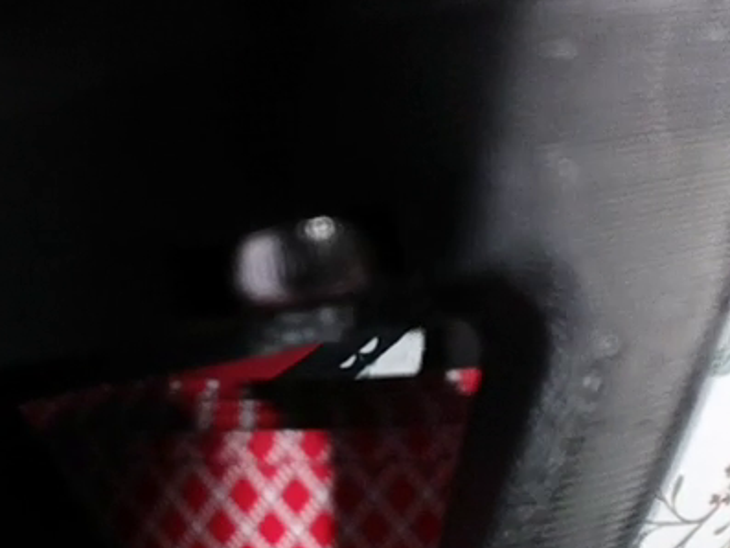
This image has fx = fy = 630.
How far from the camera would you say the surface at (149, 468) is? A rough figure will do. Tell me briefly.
Maybe 50 millimeters.
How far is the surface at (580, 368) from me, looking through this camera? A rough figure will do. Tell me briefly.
Depth: 31 millimeters.
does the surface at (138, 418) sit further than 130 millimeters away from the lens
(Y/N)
N
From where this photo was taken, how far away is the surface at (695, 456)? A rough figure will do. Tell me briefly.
Estimated at 187 millimeters.
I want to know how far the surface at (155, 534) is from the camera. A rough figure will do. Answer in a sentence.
Its depth is about 50 millimeters.
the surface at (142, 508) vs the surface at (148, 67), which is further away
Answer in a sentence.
The surface at (142, 508) lies farther out.
